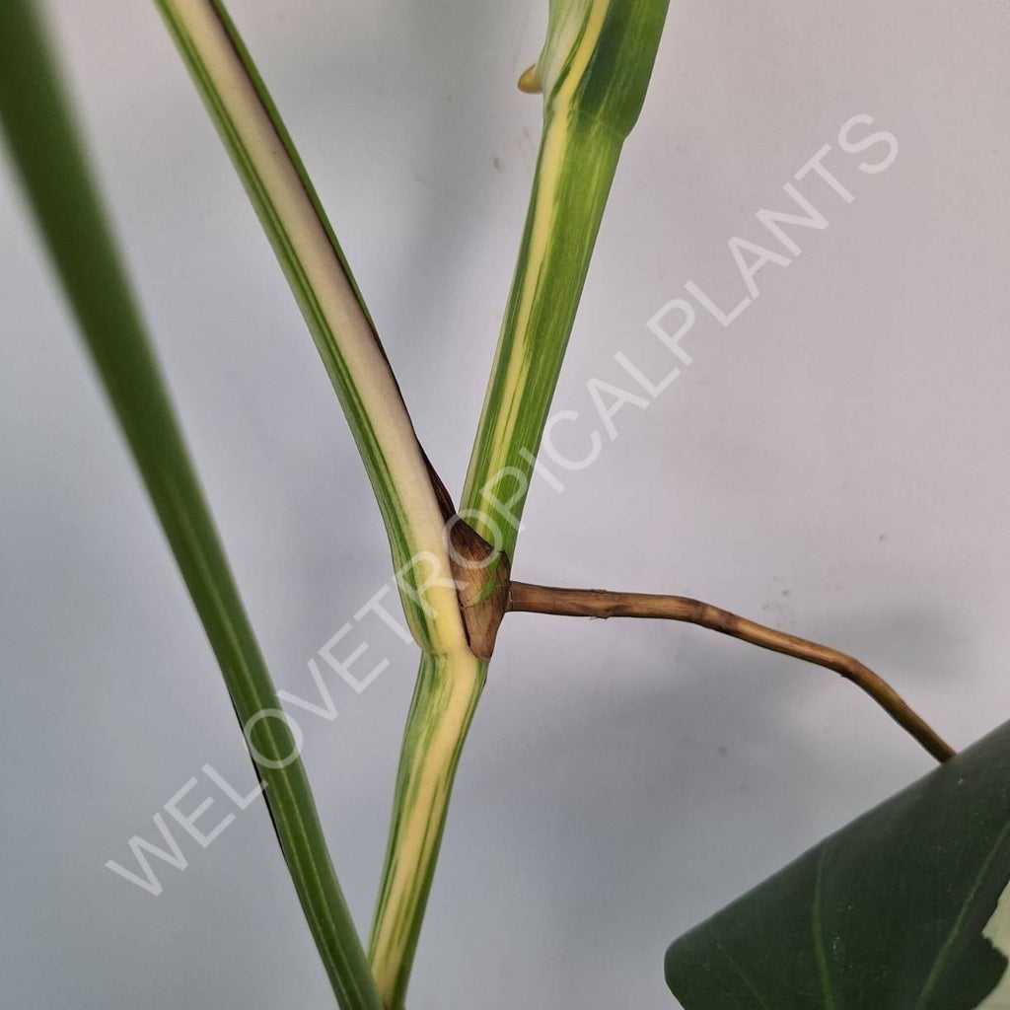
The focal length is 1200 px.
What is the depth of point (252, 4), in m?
0.225
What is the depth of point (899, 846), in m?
0.191
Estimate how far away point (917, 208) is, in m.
0.236
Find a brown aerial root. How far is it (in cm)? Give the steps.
Location: (734, 630)
Edge pixels: (513, 582), (953, 749)
Size in pixels = sqrt((953 - 513)**2 + (749 - 582)**2) = 471 px
Physical size ~ 7.3 cm
Depth = focal length * physical size / size in pixels = 1200 * 7.3 / 471 = 18.6 cm
